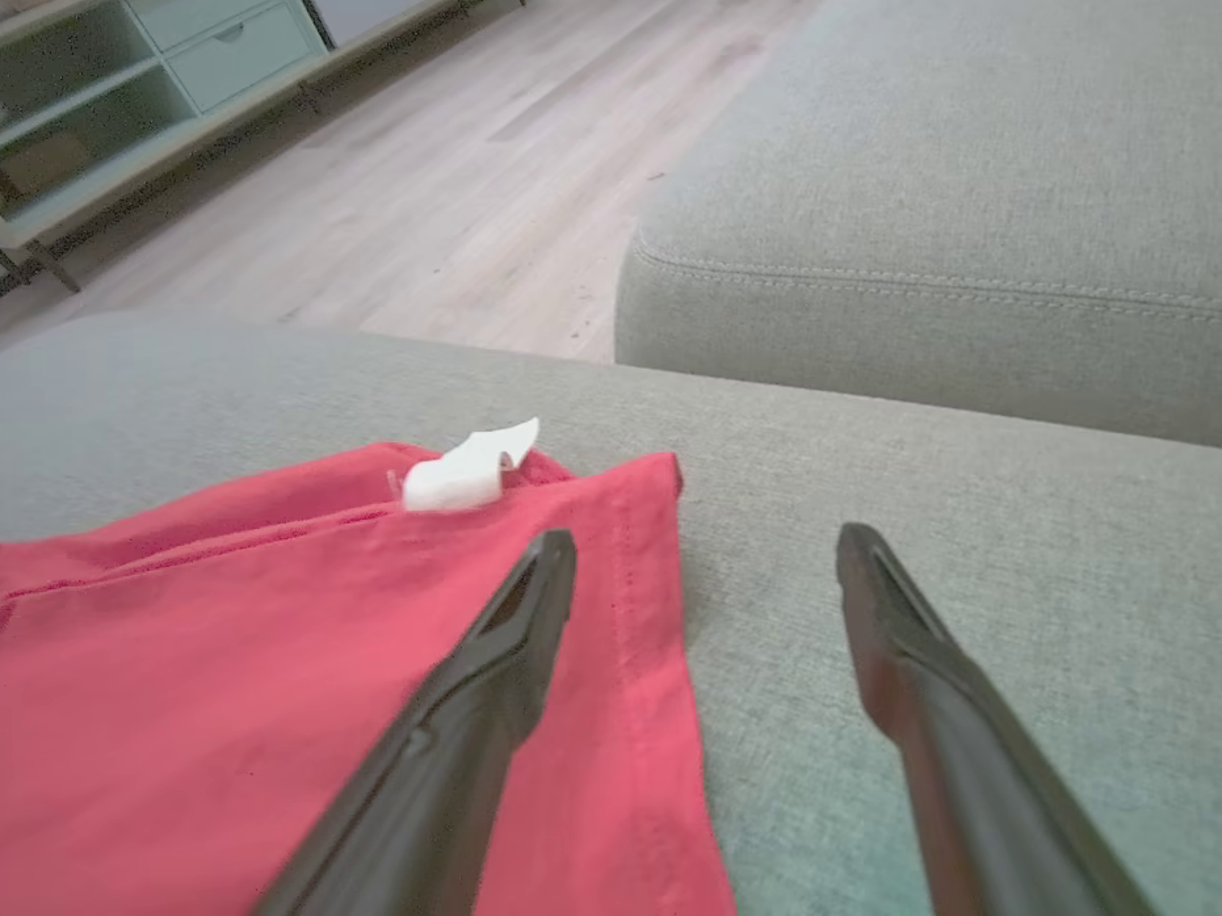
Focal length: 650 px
the tag depth from viewpoint (centimeters): 17.2
the tag longest dimension (centimeters): 3.6
camera range to the jersey (centimeters): 14.4
